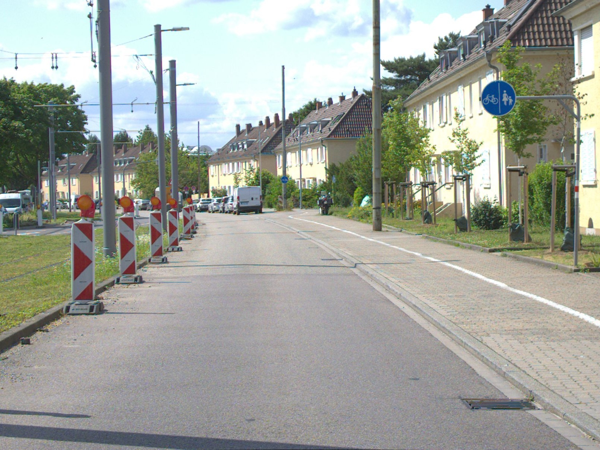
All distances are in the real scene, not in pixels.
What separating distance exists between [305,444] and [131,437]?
1125mm

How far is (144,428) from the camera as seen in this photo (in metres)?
8.51

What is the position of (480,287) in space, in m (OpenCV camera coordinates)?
(2.72, 0.93, 19.27)

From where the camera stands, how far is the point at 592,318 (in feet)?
47.5

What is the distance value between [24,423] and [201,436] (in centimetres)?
136

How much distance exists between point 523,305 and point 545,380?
19.5 ft

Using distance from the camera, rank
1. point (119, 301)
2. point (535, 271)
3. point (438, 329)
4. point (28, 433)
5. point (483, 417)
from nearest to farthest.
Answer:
1. point (28, 433)
2. point (483, 417)
3. point (438, 329)
4. point (119, 301)
5. point (535, 271)

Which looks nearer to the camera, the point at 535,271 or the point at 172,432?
the point at 172,432

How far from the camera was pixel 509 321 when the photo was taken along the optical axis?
14444 mm

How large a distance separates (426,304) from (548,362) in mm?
5398

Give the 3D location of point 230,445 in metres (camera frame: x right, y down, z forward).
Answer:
(-0.42, 1.33, 7.80)

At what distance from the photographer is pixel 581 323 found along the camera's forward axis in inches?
559

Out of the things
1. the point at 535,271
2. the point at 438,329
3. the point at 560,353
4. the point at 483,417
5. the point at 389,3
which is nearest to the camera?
the point at 483,417

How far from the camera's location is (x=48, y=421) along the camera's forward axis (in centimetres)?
871

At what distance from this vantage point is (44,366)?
37.6 feet

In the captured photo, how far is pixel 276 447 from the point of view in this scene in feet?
25.4

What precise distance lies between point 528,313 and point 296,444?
7770 millimetres

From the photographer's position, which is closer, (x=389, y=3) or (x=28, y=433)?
(x=28, y=433)

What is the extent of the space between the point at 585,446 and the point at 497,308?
792 cm

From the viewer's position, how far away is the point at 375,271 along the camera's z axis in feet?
79.7

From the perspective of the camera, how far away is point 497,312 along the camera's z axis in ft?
50.4

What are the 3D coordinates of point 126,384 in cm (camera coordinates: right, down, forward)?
(-140, 129, 1042)

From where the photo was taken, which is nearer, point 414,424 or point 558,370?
point 414,424
